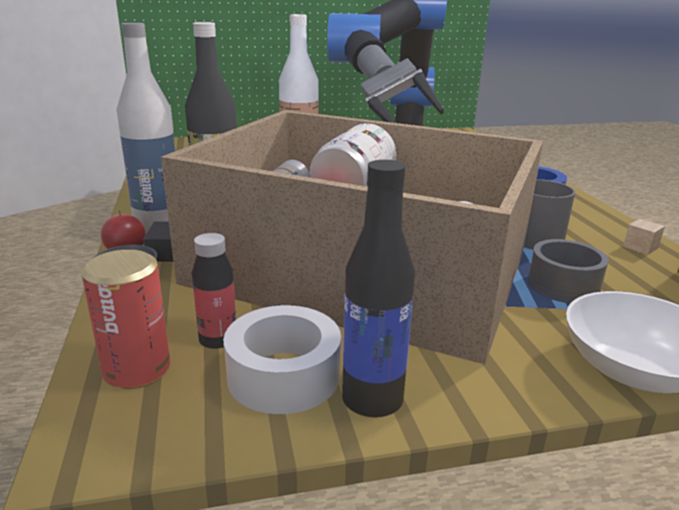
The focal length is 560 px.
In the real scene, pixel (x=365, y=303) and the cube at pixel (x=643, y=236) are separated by 57.6 cm, point to point.
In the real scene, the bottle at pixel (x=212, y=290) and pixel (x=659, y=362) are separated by 47.7 cm, point to point.
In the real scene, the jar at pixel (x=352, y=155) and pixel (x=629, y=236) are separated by 45.8 cm, point to point.
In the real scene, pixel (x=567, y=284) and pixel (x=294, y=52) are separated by 65.4 cm, point to point.
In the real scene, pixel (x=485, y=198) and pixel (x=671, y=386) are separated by 37.6 cm, point to point.
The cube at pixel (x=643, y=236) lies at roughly 84.3 cm from the camera.
